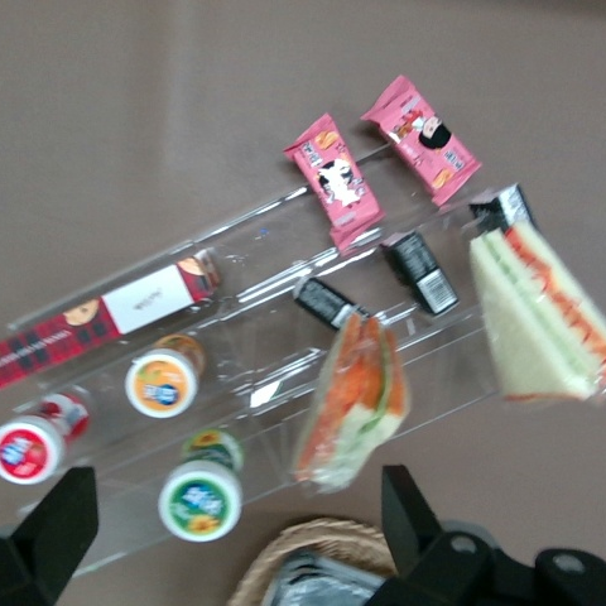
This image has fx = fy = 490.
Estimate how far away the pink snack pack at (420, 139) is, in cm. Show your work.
Real size ≈ 12.1 cm
Endpoints: (382, 95), (460, 186)
Size in pixels = √((460 - 382)² + (186 - 95)²) = 120 px
Depth = focal length · real size / size in pixels = 490 · 12.1 / 120 = 49.4 cm
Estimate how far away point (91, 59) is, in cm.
52.6
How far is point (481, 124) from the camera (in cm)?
53.7
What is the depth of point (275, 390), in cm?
57.0
